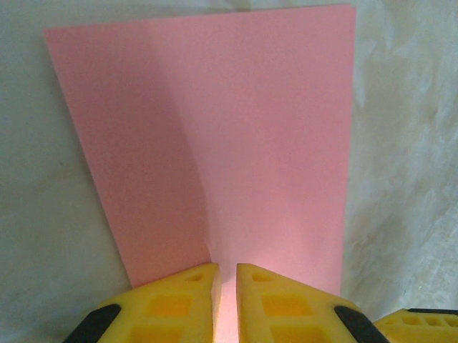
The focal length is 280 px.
What is the Euclidean distance from the gripper fingertips to the pink paper @ (x=212, y=118)? Roughly is fine. About 5 centimetres
